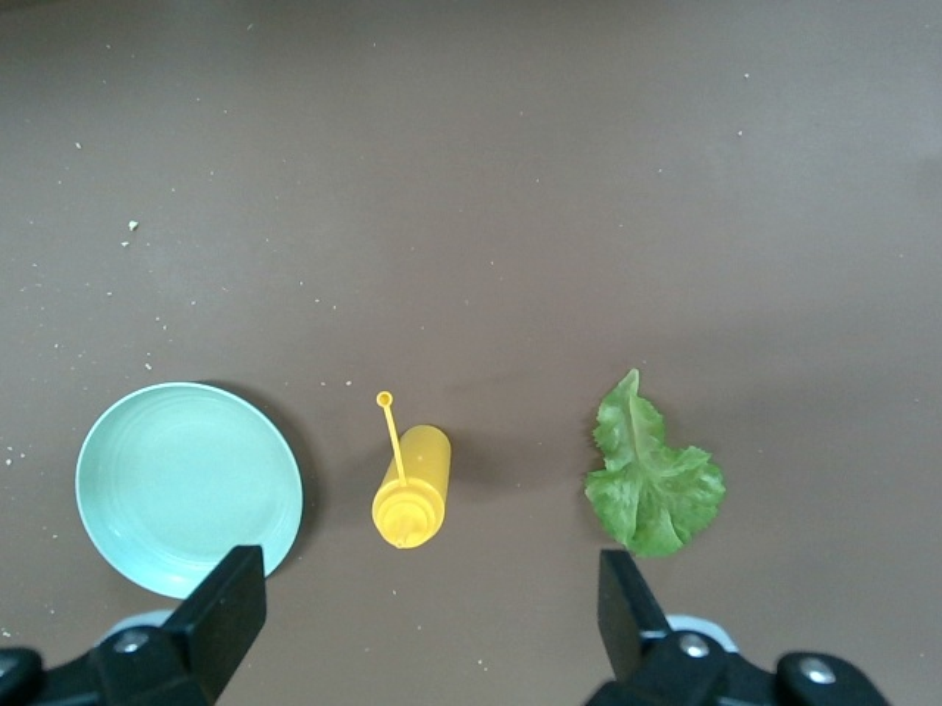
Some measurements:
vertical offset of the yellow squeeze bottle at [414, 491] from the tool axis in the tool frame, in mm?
50 mm down.
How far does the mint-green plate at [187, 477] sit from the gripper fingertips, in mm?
~428 mm.
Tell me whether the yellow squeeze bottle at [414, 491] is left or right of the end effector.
Left.
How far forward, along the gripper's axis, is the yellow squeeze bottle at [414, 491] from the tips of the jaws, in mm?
~195 mm.
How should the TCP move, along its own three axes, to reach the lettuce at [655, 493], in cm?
17.4 cm right, 10.2 cm down and 32.8 cm forward.
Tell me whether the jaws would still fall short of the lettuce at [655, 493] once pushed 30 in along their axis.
No.
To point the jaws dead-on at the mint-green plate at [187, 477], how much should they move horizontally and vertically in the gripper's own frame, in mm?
245 mm left and 90 mm down.
